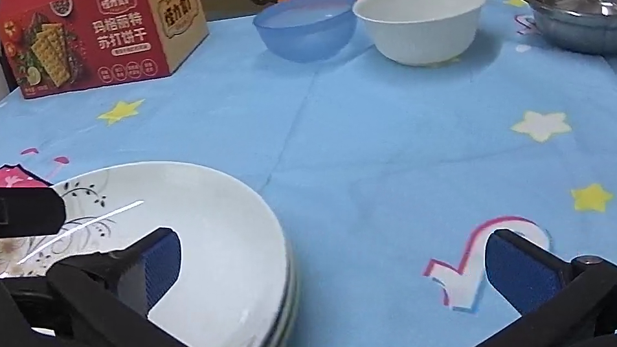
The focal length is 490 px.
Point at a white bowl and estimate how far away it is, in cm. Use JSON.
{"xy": [431, 28], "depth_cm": 35.2}
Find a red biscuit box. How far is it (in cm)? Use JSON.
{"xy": [93, 16], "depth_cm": 45.3}
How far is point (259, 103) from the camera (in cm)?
38.5
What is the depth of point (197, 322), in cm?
19.2
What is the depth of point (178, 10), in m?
0.504
